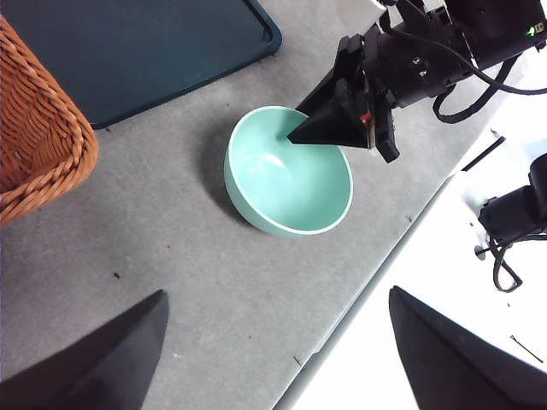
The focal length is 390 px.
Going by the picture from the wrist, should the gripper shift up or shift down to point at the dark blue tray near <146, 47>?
Up
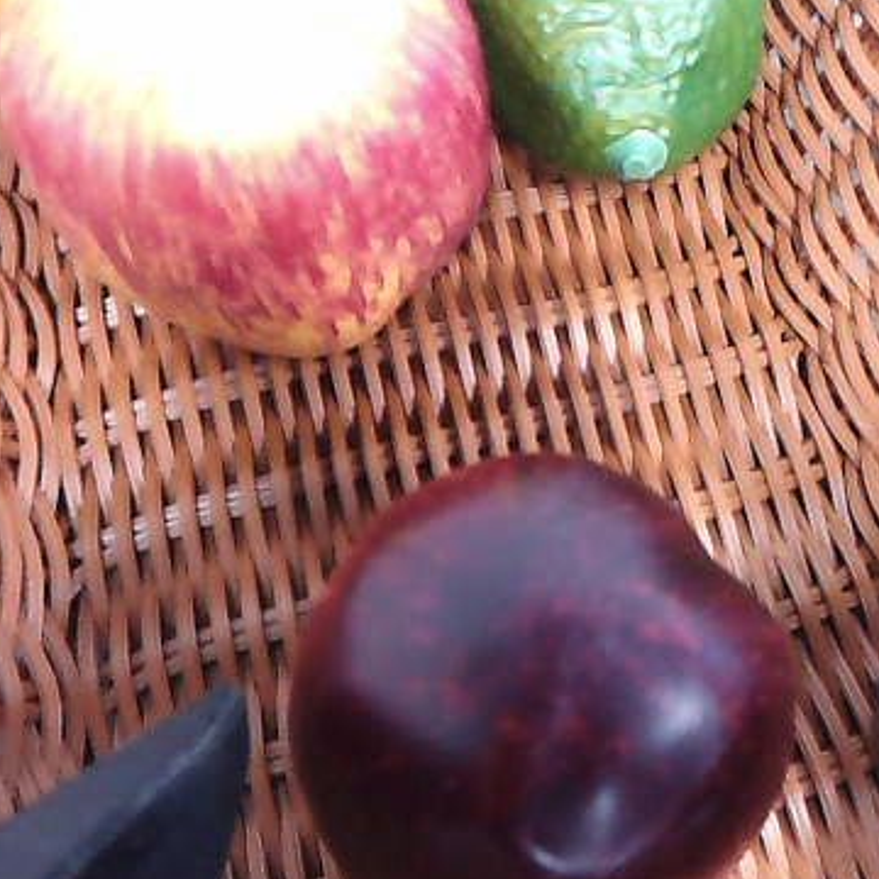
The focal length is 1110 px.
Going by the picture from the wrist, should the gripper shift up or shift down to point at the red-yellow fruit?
Up
